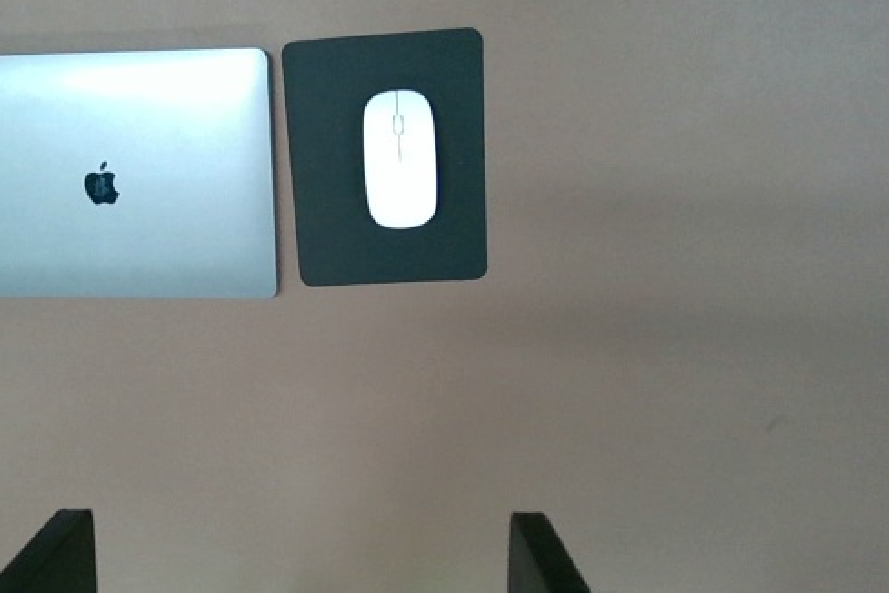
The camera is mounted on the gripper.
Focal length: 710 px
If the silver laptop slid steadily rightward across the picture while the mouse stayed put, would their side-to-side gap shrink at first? Yes.
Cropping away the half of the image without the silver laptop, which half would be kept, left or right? Left.
